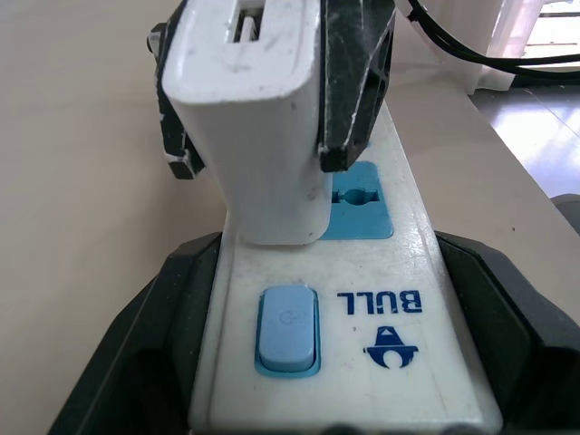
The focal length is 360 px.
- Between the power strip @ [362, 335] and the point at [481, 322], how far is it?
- 2.4 centimeters
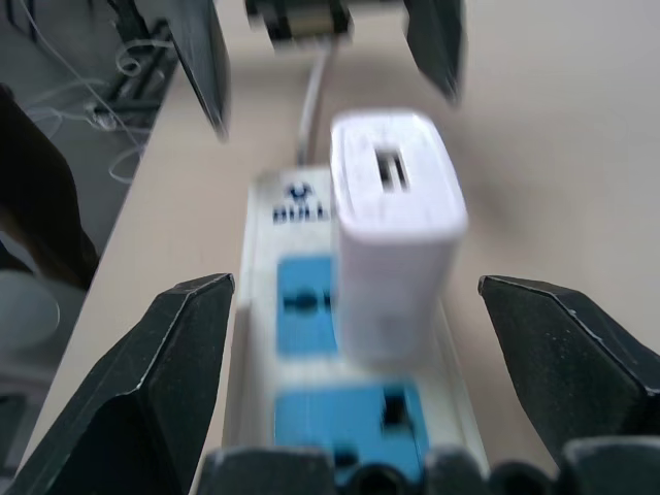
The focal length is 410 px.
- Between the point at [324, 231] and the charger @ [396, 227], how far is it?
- 5.3 centimeters
